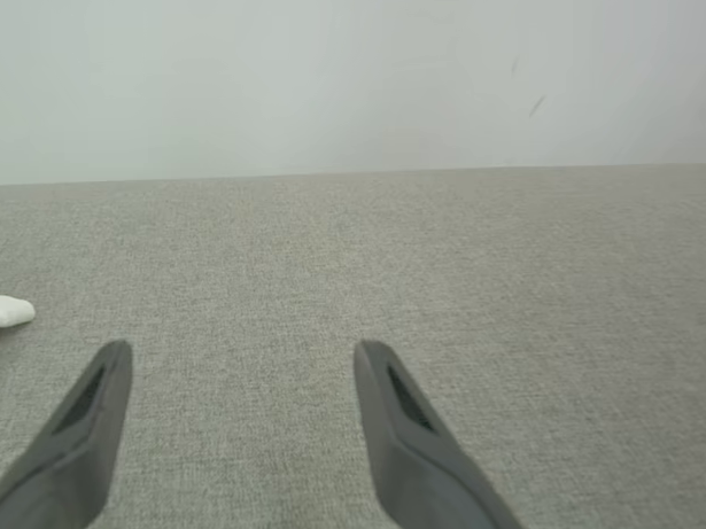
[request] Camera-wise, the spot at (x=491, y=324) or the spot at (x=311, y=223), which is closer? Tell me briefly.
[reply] The spot at (x=491, y=324).
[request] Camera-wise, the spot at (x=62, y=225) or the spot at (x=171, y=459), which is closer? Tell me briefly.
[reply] The spot at (x=171, y=459).
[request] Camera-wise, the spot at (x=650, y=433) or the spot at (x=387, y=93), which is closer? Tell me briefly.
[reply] The spot at (x=650, y=433).
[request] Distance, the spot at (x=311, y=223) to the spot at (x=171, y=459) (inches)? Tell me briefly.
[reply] Estimated: 6.4 inches.
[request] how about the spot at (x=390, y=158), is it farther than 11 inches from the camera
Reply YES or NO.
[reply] YES
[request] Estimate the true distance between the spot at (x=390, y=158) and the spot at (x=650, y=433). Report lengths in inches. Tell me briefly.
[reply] Estimated: 16.2 inches.
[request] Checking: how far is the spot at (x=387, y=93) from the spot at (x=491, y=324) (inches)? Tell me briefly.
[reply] Straight line: 13.9 inches.
